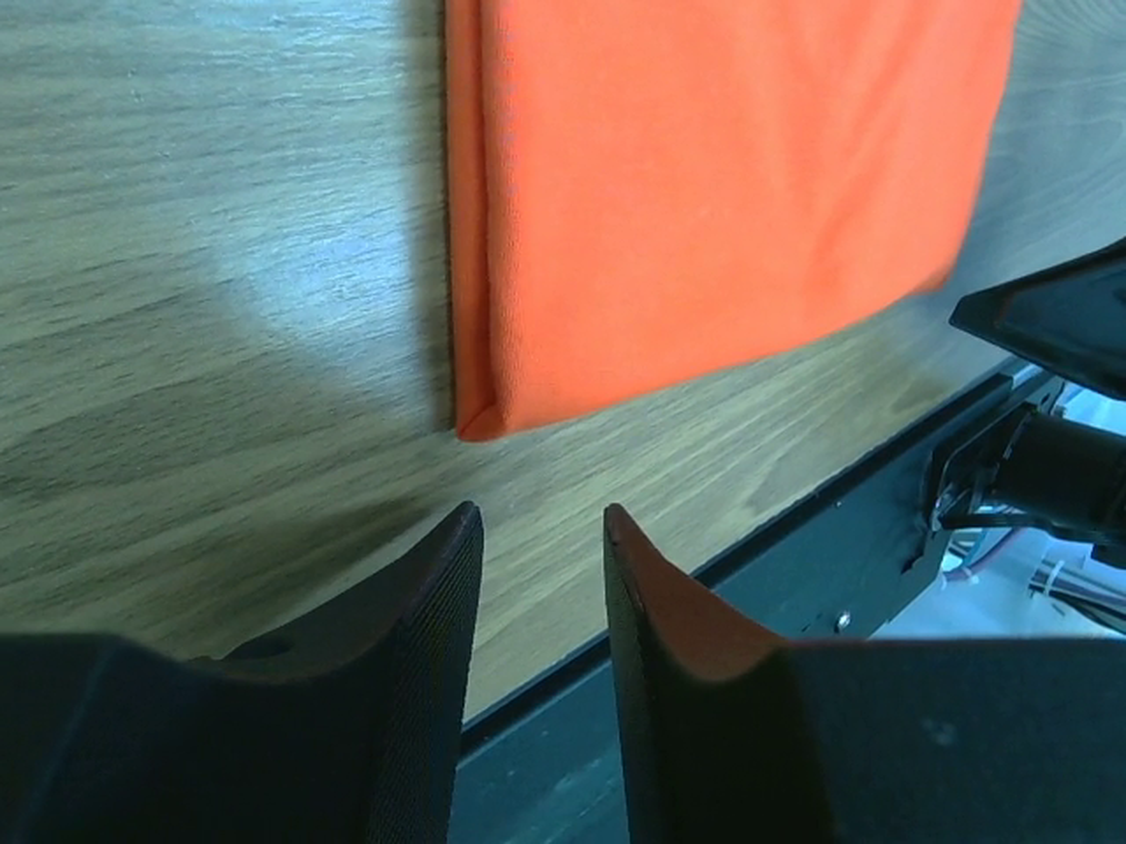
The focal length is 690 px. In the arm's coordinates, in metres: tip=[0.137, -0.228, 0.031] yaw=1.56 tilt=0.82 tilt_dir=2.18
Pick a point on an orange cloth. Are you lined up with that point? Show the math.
Orange cloth: at (697, 185)
Spot straight below the gripper: (483, 482)
Gap right in the picture ~ 0.055 m
Gap up in the picture ~ 0.064 m
Picture right, in the arm's axes = (cos(yaw), sin(yaw)) = (cos(1.56), sin(1.56)) = (0.011, 1.000)
Picture up, in the arm's axes = (-sin(yaw), cos(yaw)) = (-1.000, 0.011)
Move = gap right * picture right + gap up * picture up = 0.055 * (0.011, 1.000) + 0.064 * (-1.000, 0.011) = (-0.063, 0.056) m
Target = tip + move = (0.137, -0.228) + (-0.063, 0.056) = (0.074, -0.172) m
Length of the move = sqrt((-0.063)**2 + 0.056**2) = 0.084 m
Lined up (within 0.02 m)? 0.084 >= 0.02, so no
